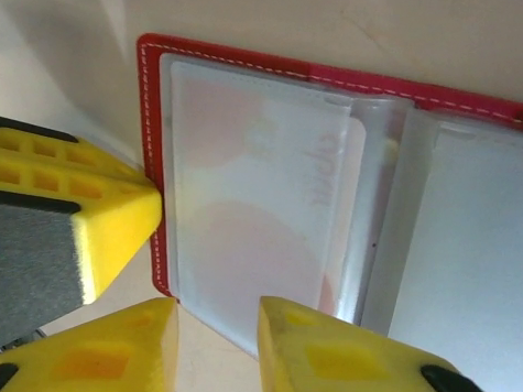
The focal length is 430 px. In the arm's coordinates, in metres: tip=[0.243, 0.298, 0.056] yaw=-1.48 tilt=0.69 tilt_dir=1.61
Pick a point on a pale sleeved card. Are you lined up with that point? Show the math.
Pale sleeved card: pixel (248, 176)
Spot straight below the gripper: (296, 249)
Offset right in the picture ≈ -0.017 m
Offset up in the picture ≈ 0.017 m
Picture right, in the arm's axes = (cos(yaw), sin(yaw)) = (cos(-1.48), sin(-1.48)) = (0.091, -0.996)
Picture up, in the arm's axes = (-sin(yaw), cos(yaw)) = (0.996, 0.091)
Move = offset right × picture right + offset up × picture up = -0.017 × (0.091, -0.996) + 0.017 × (0.996, 0.091) = (0.015, 0.018) m
New position = tip + move = (0.243, 0.298) + (0.015, 0.018) = (0.258, 0.316) m
Length of the move = √(0.015² + 0.018²) = 0.023 m
Lined up (within 0.02 m)? 0.023 ≥ 0.02, so no
